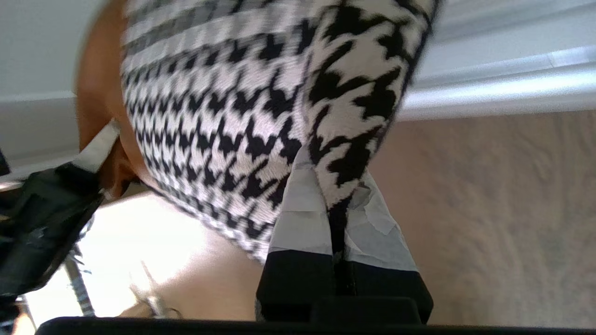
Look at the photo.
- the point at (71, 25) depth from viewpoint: 48.4 centimeters
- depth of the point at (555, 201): 30.8 centimeters
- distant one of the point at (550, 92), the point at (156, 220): the point at (156, 220)
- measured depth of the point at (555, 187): 30.3 centimeters
